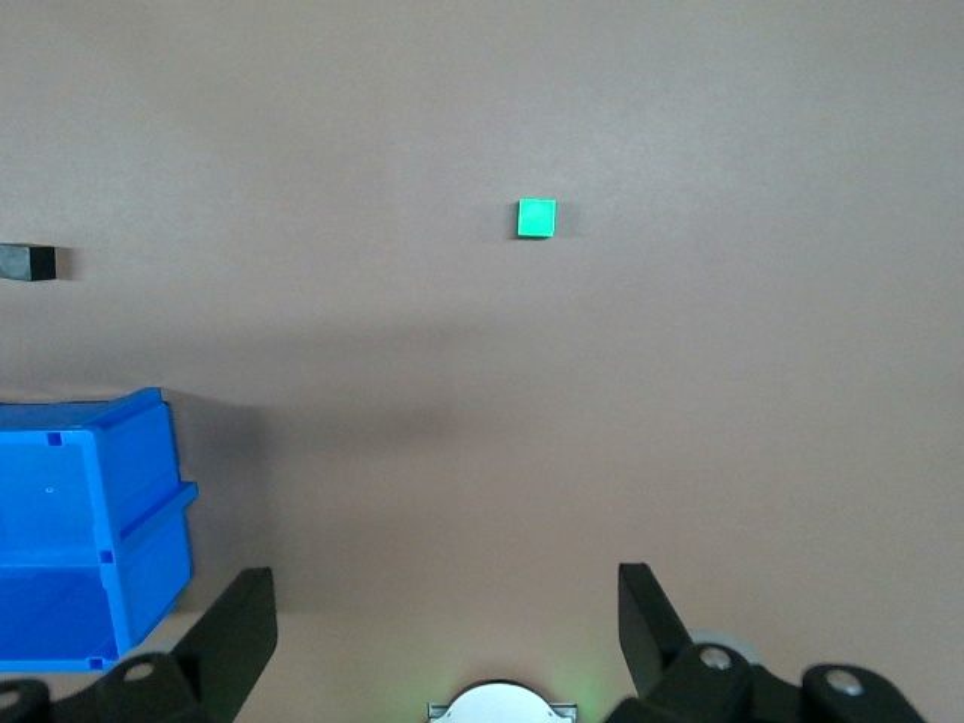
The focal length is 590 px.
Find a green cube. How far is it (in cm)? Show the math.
Pixel: (538, 219)
Opposite edges: (536, 198), (536, 238)
Span in pixels = 238 − 198 = 40 px
Real span ≈ 3.9 cm
Distance = focal length × real span ÷ span in pixels = 590 × 3.9 ÷ 40 = 57.5 cm
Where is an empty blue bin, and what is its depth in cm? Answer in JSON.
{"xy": [143, 514], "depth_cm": 60.0}
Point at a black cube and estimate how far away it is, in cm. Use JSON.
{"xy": [27, 264], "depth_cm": 59.5}
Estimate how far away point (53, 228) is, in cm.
62.5
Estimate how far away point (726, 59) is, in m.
0.552
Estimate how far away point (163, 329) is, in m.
0.643
